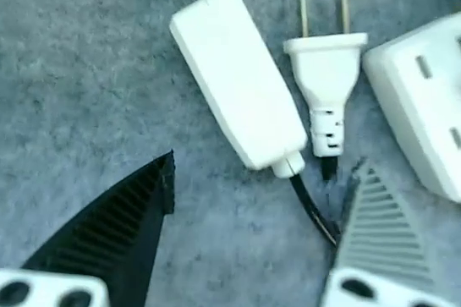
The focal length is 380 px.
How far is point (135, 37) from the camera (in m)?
0.13
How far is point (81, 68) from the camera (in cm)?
13.5
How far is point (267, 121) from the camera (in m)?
0.11
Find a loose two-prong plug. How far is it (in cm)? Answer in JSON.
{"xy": [325, 70], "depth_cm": 11.7}
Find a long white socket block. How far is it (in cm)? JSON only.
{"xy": [241, 82], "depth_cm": 11.5}
